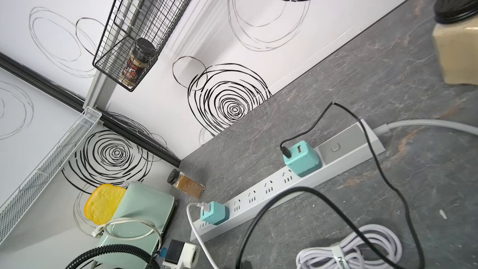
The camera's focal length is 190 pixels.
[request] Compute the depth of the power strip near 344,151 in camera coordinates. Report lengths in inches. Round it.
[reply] 12 inches.
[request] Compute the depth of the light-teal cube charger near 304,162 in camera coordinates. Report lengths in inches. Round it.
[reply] 12 inches.
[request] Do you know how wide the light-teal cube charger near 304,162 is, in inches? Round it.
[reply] It's about 2 inches across.
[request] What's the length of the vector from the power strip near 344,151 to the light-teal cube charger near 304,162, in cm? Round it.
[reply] About 6 centimeters, straight-line.
